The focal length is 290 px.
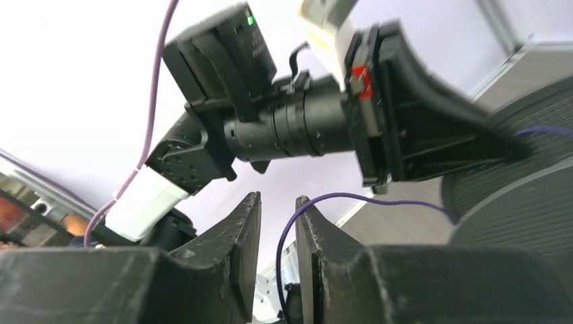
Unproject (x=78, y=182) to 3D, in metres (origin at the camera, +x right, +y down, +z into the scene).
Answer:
(-0.502, 0.042, 0.711)

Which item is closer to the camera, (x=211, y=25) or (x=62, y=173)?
(x=211, y=25)

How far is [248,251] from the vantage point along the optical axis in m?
0.098

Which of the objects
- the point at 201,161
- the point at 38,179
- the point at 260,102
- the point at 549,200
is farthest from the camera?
the point at 38,179

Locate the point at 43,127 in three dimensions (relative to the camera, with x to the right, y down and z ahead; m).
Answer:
(-0.538, -0.086, 0.649)

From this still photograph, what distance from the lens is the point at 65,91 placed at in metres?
0.627

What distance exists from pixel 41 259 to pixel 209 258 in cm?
3.8

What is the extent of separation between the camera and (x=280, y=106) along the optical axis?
0.213 m

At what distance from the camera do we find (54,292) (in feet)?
0.103

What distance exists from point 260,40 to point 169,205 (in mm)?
216

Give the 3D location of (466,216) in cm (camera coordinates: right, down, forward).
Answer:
(10.2, 2.8, 16.1)

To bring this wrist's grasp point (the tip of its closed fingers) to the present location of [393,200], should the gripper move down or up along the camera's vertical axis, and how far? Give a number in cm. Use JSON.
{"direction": "down", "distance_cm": 6.2}

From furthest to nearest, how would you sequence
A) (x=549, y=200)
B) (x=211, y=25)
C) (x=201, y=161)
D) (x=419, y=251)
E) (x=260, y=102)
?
(x=201, y=161), (x=260, y=102), (x=211, y=25), (x=549, y=200), (x=419, y=251)

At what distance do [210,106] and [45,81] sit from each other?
24.14 inches

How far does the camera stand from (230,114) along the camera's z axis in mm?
231

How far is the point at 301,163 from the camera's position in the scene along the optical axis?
2.546ft

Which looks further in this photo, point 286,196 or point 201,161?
point 286,196

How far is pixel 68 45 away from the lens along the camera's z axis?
593mm

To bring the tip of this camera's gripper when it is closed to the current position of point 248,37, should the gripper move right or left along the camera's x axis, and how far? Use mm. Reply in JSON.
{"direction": "left", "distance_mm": 19}

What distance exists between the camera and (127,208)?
1.174ft

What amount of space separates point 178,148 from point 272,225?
624mm

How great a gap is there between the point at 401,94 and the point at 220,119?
0.135 m

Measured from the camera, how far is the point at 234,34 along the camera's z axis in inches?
7.27

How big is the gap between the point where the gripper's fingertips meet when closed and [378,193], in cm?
8.7

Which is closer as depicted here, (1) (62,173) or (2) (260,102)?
(2) (260,102)

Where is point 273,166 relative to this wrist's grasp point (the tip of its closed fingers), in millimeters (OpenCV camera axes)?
(-20, -16, 618)

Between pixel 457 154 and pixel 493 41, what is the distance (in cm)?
73.7
